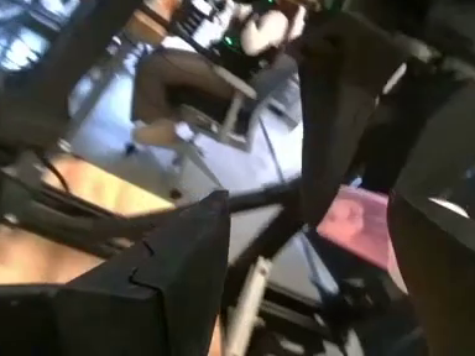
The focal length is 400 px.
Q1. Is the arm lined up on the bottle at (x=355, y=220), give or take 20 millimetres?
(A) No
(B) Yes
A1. A

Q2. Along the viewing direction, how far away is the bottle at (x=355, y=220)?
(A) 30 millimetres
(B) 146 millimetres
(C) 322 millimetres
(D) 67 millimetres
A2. B

